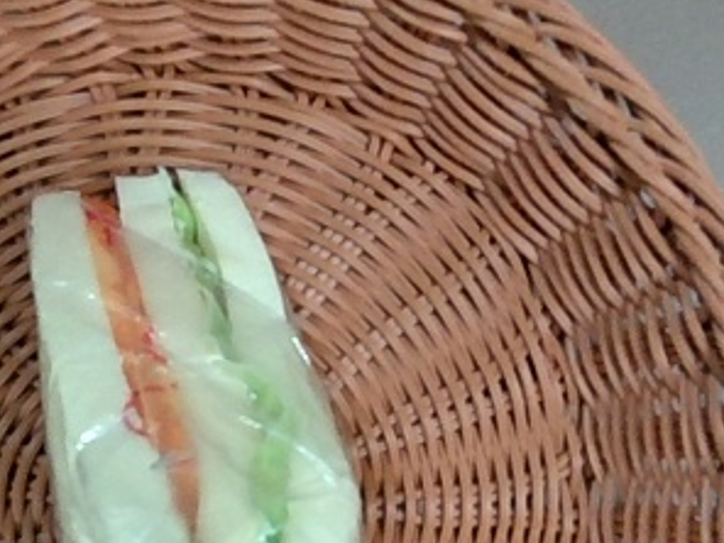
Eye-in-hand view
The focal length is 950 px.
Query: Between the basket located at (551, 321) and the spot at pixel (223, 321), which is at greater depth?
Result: The basket located at (551, 321)
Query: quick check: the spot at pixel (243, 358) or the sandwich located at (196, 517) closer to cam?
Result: The sandwich located at (196, 517)
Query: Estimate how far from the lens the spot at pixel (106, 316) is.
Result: 6.9 inches
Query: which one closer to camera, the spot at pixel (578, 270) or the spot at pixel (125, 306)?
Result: The spot at pixel (125, 306)
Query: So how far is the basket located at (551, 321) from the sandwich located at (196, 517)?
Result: 4.9 inches
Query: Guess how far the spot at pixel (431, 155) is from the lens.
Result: 9.4 inches
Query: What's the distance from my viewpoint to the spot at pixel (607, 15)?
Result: 10.1 inches
